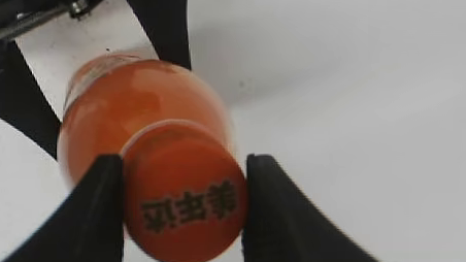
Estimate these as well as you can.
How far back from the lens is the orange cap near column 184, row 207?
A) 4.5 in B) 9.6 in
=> A)
